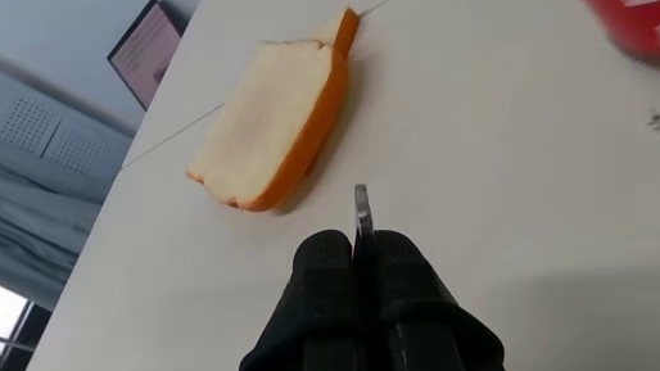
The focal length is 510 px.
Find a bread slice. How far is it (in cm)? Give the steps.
Location: (271, 130)
Edges: (228, 203), (320, 43)
Size in the image = √((320 − 228)² + (203 − 43)²) = 185 px
Real size ≈ 10.4 cm
Depth = focal length × real size ÷ size in the image = 510 × 10.4 ÷ 185 = 28.7 cm
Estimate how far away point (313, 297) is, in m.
0.069
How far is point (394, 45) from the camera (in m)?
0.262
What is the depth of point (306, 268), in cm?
7.8
